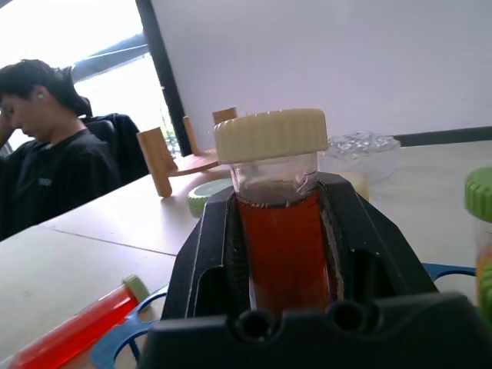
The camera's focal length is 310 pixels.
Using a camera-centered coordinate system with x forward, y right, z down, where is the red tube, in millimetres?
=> (241, -135, 123)
